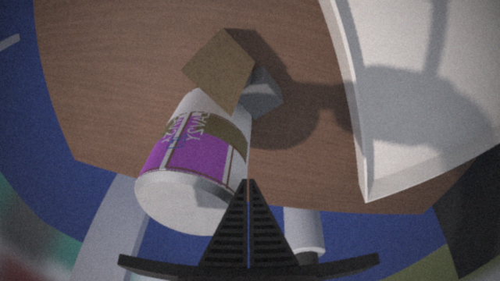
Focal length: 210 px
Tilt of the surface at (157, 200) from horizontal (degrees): 0°
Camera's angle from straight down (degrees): 40°
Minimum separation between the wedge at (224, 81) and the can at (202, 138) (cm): 2 centimeters
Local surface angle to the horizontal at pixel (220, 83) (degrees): 77°
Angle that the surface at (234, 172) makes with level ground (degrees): 90°
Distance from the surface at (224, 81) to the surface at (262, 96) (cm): 4 centimeters
